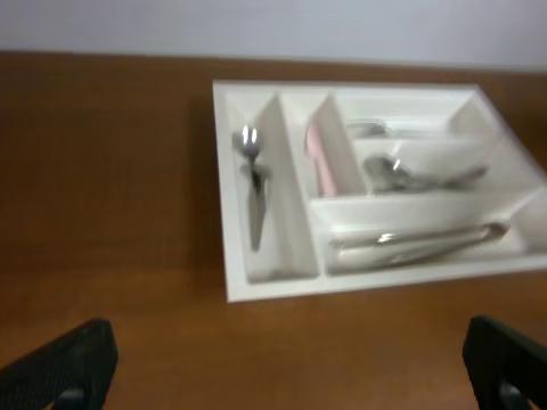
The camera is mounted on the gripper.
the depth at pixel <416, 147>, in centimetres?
51.5 cm
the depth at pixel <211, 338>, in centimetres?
35.9 cm
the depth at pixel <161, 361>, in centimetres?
34.1 cm
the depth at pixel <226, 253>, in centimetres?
36.1 cm
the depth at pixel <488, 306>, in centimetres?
40.9 cm
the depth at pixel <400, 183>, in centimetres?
50.6 cm
